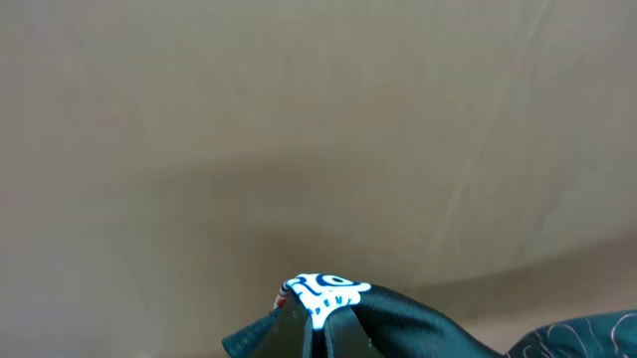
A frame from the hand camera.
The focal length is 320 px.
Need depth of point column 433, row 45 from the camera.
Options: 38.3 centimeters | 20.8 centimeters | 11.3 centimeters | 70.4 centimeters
20.8 centimeters
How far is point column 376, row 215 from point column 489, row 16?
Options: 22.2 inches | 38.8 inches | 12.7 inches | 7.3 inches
7.3 inches
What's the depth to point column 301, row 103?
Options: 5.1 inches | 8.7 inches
8.7 inches
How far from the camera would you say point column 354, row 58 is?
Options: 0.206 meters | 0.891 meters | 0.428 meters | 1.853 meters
0.206 meters
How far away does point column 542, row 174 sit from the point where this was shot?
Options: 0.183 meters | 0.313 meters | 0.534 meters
0.313 meters
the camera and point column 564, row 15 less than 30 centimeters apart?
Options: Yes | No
Yes
